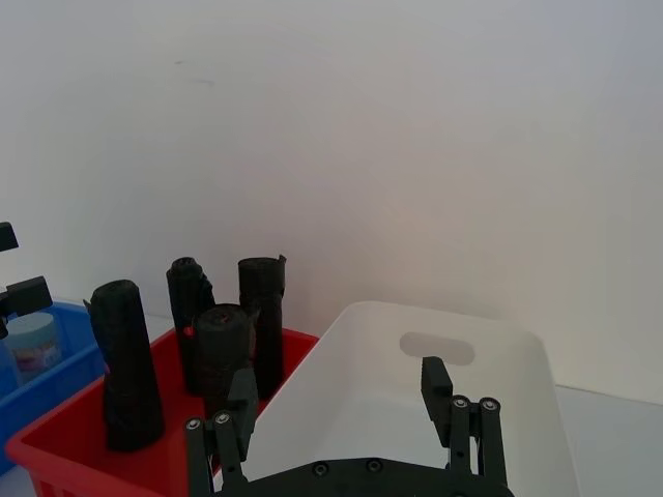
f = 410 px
- what is distance of the surface at (102,452) to the camera
No need to be exact.
- That's 376 mm.
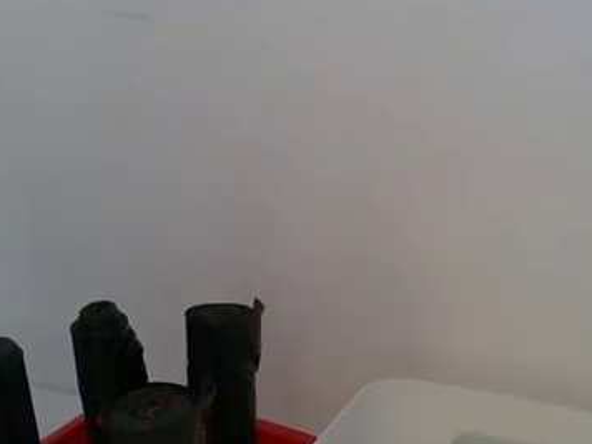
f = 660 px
- what is distance of the surface at (514,431) to the camera
No need to be exact.
- That's 402 mm.
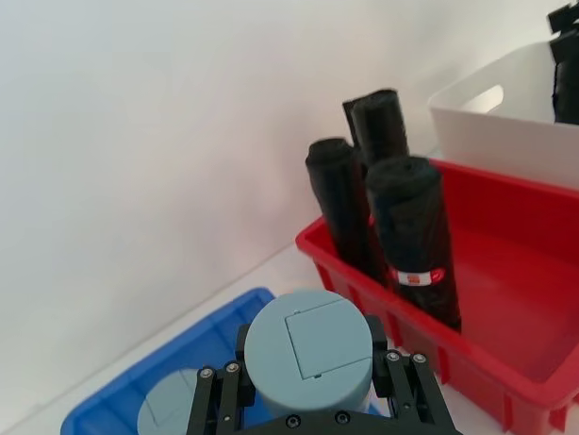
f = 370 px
- what is distance of the surface at (502,27) to the camera
No need to be exact.
- That's 546 mm.
